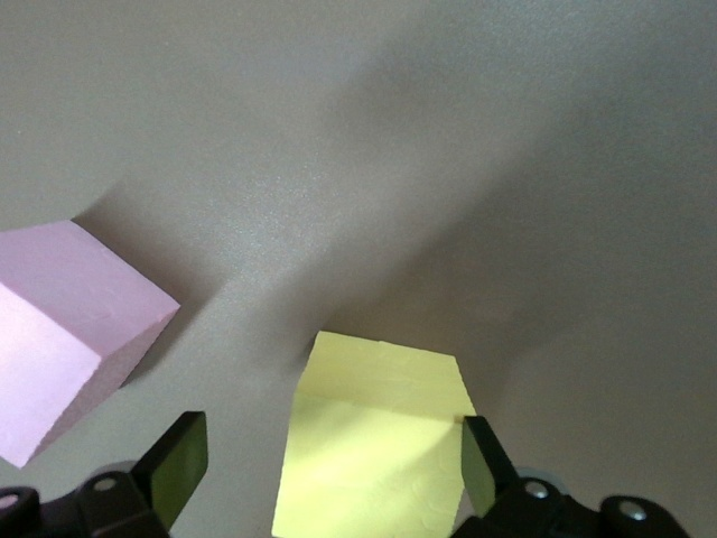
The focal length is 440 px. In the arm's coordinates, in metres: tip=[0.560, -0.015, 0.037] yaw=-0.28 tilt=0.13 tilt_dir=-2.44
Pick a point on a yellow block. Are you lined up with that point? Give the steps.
Yellow block: pixel (374, 437)
Where the gripper would land: (334, 438)
Gap right in the picture ≈ 0.016 m
Gap up in the picture ≈ 0.011 m
Picture right, in the arm's axes = (cos(yaw), sin(yaw)) = (cos(-0.28), sin(-0.28)) = (0.961, -0.276)
Picture up, in the arm's axes = (-sin(yaw), cos(yaw)) = (0.276, 0.961)
Move = gap right × picture right + gap up × picture up = 0.016 × (0.961, -0.276) + 0.011 × (0.276, 0.961) = (0.018, 0.006) m
Goal = tip + move = (0.560, -0.015) + (0.018, 0.006) = (0.578, -0.009) m
Length of the move = √(0.018² + 0.006²) = 0.019 m
Lined up (within 0.02 m)? 0.019 < 0.02, so yes
